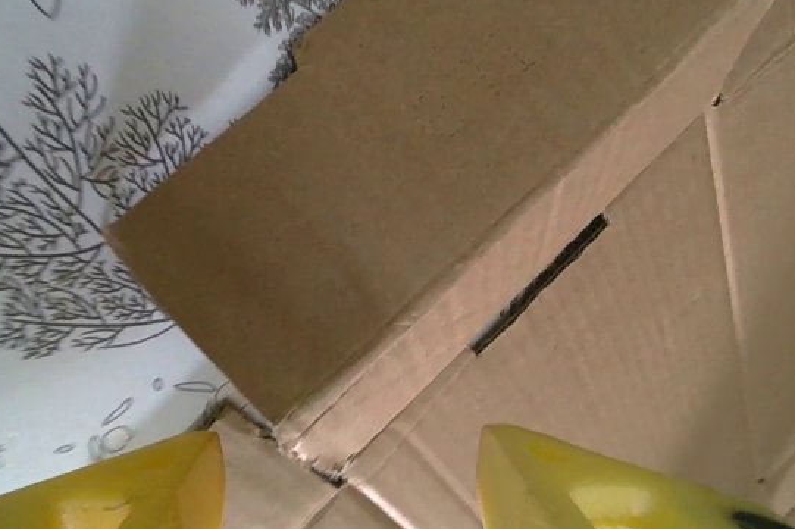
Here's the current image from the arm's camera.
<question>Which way — right or left — should the gripper move to back off from the fern-print cloth at (65,41)?</question>
<answer>Right</answer>
<question>which one's farther from the fingertips, the cardboard at (372,215) or the box at (535,225)?</question>
<answer>The box</answer>
<question>The box at (535,225) doesn't move. Which direction in the frame, up or down, does the fern-print cloth at (65,41) have to travel to reach it?</question>
<answer>Down</answer>
